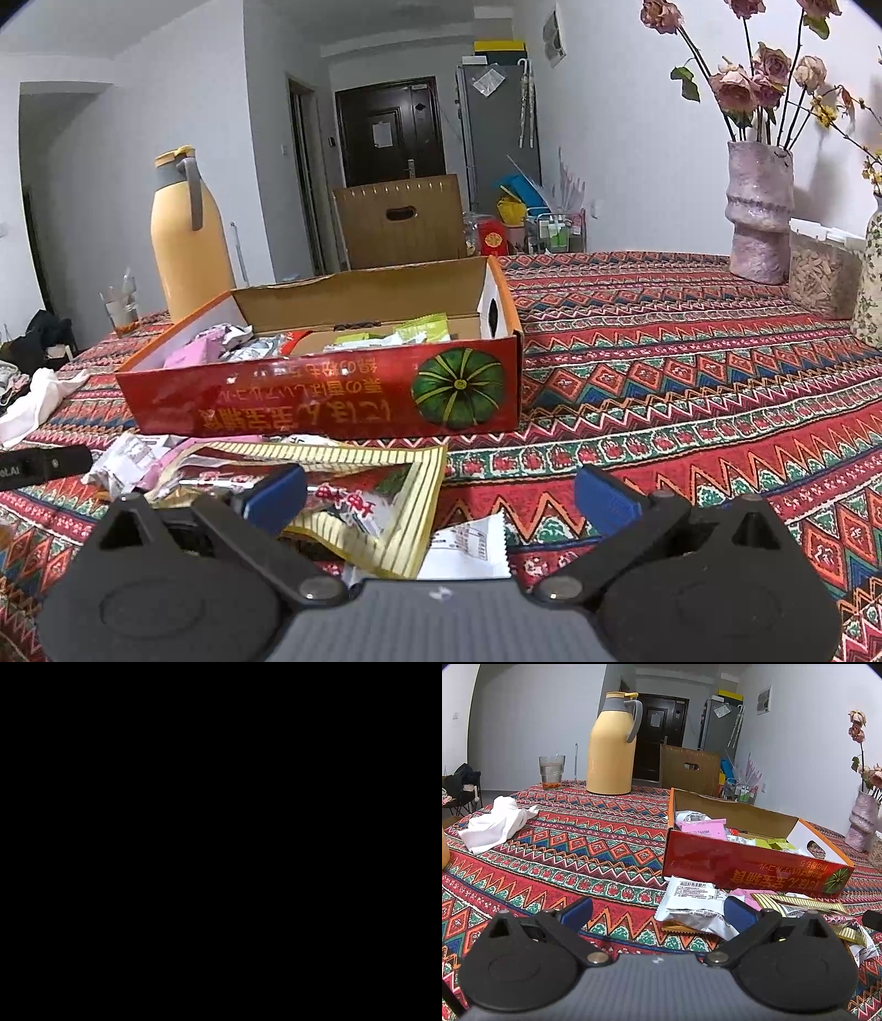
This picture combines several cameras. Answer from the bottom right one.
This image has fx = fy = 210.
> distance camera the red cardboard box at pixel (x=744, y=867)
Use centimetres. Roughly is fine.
Approximately 23 cm.
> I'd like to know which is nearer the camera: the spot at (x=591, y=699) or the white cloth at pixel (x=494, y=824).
Closer: the white cloth at pixel (x=494, y=824)
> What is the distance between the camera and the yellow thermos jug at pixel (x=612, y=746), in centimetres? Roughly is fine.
Its depth is about 50 cm.
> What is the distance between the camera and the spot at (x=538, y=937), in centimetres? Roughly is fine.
The camera is 8 cm from the spot at (x=538, y=937).
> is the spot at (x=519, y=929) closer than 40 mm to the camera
no
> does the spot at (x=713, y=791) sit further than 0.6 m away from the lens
yes
